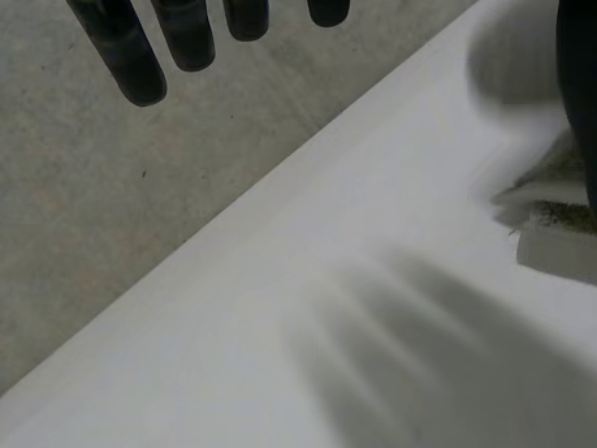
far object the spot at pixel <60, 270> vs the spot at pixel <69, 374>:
spot at pixel <60, 270>
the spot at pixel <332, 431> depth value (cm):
23.0
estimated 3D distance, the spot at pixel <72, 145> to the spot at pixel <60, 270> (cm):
15.5
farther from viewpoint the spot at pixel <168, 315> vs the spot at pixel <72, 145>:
spot at pixel <72, 145>
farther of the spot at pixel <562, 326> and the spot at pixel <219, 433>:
spot at pixel <219, 433>
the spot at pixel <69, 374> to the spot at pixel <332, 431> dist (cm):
41.3
